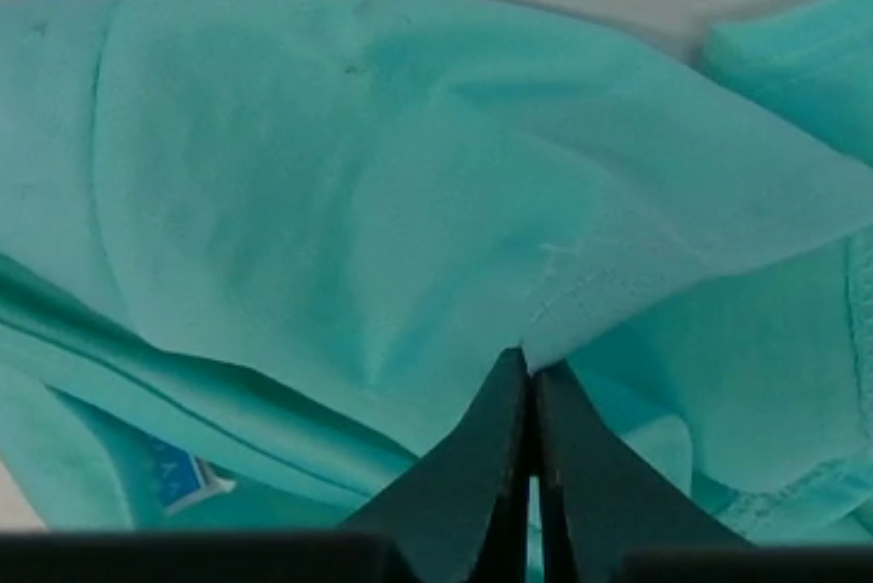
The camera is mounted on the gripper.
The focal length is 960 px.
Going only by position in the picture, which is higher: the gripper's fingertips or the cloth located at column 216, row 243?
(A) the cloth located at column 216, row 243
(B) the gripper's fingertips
A

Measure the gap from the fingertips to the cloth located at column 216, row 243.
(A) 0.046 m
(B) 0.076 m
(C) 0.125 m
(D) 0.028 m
B

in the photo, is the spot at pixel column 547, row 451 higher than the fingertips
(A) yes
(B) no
B

